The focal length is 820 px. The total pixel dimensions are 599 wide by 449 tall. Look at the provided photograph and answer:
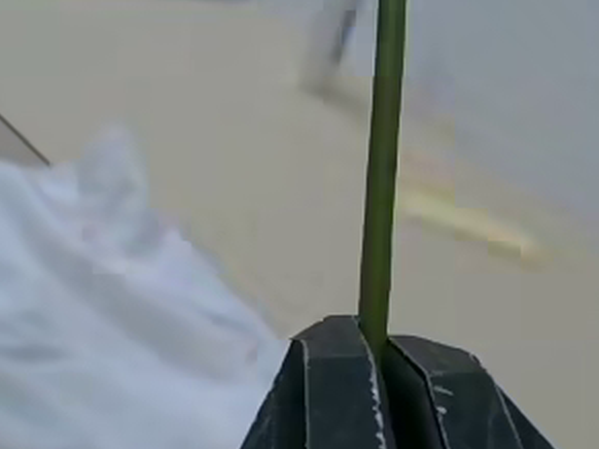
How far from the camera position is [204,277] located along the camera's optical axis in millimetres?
411

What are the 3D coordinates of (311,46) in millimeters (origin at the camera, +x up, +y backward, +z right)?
(154, -732, 11)

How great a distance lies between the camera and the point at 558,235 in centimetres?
66.2

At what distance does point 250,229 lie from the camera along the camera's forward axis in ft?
1.570

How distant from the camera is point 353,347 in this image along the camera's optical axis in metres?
0.079

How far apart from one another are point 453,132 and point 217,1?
327 millimetres

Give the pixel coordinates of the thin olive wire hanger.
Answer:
(385,60)

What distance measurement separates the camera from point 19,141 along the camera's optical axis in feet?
1.610

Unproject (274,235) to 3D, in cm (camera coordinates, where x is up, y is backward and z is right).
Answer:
(-0.7, -48.4, -1.4)

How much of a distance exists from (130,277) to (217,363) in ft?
0.219

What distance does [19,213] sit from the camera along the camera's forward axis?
0.382m

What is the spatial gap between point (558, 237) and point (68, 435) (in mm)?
488

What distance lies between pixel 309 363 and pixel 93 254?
314 millimetres

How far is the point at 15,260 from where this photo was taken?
34.7cm

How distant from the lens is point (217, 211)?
1.599 ft
